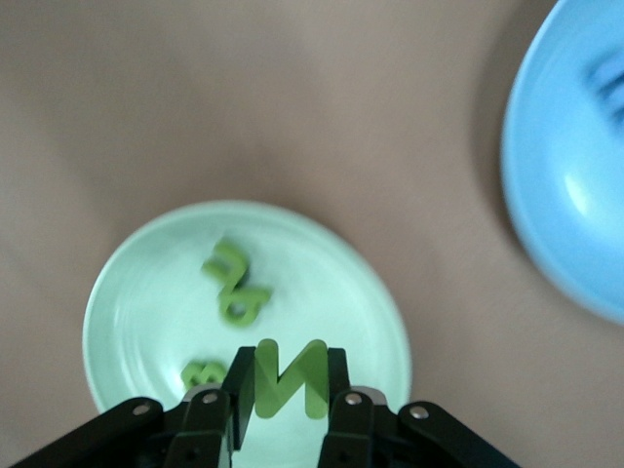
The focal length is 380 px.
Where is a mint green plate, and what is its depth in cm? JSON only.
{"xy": [152, 321], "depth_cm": 24.1}
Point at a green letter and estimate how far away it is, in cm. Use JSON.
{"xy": [276, 389], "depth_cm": 14.8}
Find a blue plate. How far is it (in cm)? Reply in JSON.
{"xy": [562, 136], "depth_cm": 19.3}
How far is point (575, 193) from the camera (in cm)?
19.7
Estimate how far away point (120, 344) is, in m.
0.243
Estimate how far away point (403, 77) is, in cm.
20.5
